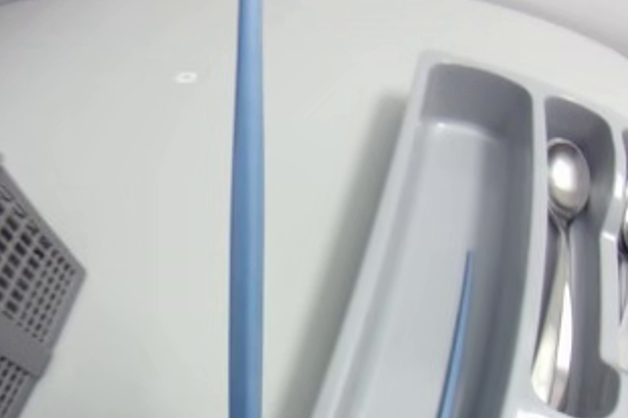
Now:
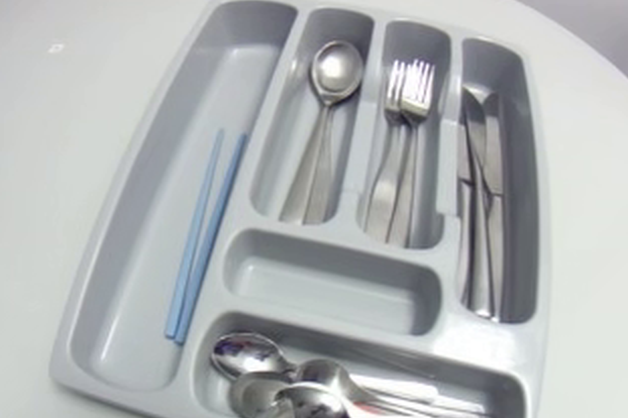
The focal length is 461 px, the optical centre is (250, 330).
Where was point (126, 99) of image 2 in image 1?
[303, 170]
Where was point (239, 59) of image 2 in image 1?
[444, 137]
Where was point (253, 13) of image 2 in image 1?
[468, 82]
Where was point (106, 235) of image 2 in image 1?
[337, 406]
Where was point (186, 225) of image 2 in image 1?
[414, 378]
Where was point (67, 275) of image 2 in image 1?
out of view
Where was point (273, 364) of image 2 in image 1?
out of view
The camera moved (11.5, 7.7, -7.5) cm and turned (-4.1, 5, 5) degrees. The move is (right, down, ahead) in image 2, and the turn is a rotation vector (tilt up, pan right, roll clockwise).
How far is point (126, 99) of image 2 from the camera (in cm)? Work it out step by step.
Same point in image 1: (303, 170)
Lens distortion: too large to triangulate
Estimated depth ≈ 37.8 cm
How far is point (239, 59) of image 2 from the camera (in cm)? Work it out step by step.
Same point in image 1: (444, 137)
Lens distortion: too large to triangulate
Estimated depth ≈ 37.8 cm
